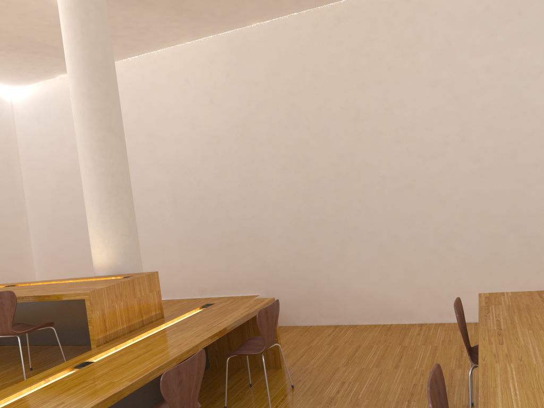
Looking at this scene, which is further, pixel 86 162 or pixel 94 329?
pixel 86 162

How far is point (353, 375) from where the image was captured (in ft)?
12.0

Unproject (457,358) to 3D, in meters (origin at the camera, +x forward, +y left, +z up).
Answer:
(3.72, -1.47, -1.22)

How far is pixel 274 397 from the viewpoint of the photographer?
3454 mm

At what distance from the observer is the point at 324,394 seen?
339 centimetres

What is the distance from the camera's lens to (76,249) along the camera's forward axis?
21.8 feet

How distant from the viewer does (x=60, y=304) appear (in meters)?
4.33

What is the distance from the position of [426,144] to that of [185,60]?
9.97 ft

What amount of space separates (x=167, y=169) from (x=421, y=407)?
13.5 feet

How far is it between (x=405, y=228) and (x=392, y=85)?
1.46 m

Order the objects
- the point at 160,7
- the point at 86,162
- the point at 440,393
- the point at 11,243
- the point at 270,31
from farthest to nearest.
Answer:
the point at 11,243 → the point at 270,31 → the point at 160,7 → the point at 86,162 → the point at 440,393

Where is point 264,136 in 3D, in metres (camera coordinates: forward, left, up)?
(5.39, 0.08, 0.78)

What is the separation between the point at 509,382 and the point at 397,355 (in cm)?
226

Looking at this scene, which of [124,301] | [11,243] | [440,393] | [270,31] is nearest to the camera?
[440,393]

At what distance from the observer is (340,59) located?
4.99 meters

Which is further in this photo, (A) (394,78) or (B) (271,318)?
(A) (394,78)

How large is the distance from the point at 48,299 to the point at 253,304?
1.55 meters

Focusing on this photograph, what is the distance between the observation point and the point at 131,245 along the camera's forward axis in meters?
4.28

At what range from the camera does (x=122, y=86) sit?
6172 millimetres

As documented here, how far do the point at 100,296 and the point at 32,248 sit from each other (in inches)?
173

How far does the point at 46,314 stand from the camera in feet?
14.5

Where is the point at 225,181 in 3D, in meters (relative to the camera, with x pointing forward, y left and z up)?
(5.63, 0.56, 0.27)

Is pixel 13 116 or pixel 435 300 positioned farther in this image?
pixel 13 116
